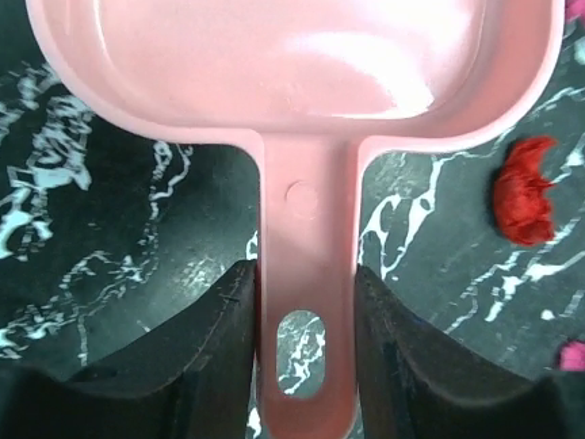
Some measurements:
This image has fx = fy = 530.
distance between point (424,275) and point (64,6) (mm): 189
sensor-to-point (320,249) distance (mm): 140
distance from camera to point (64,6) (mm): 134
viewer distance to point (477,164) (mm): 247
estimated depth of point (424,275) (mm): 254
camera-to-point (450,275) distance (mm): 257
